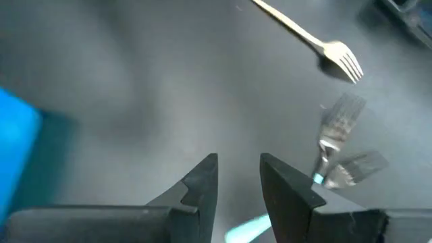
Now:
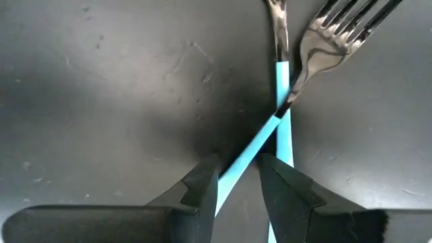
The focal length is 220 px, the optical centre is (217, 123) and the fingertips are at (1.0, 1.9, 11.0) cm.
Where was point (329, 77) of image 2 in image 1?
[344, 191]
